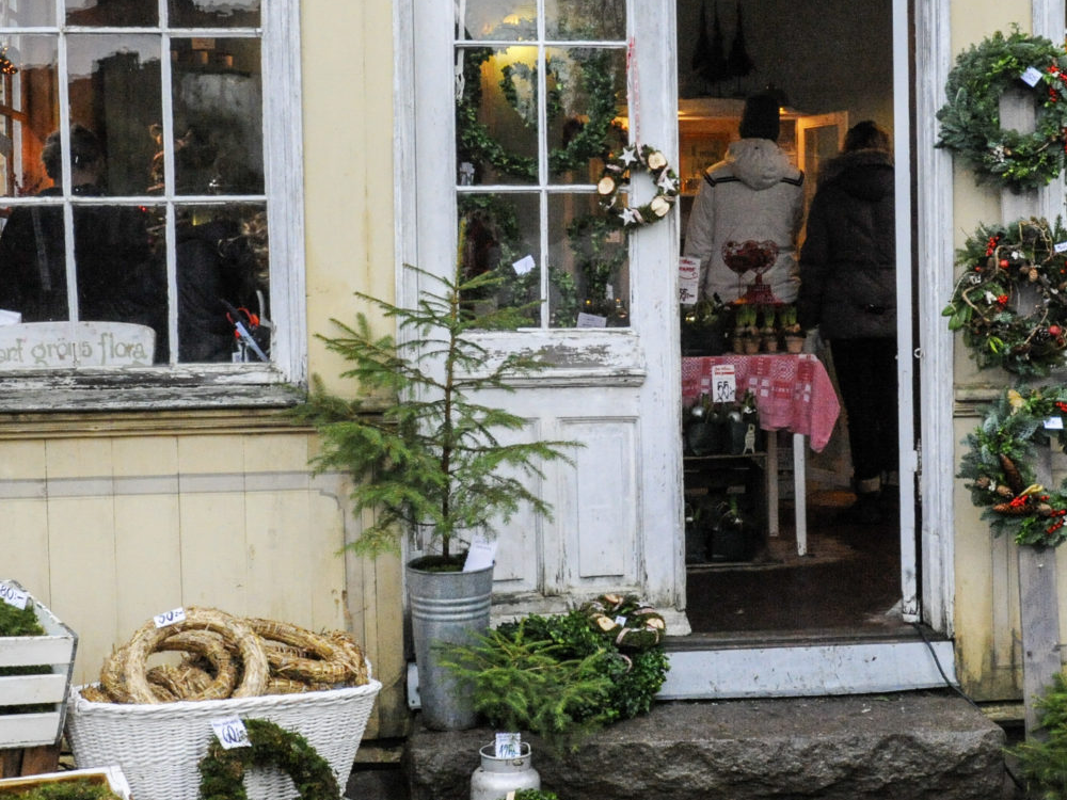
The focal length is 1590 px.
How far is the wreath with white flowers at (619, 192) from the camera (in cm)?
490.2
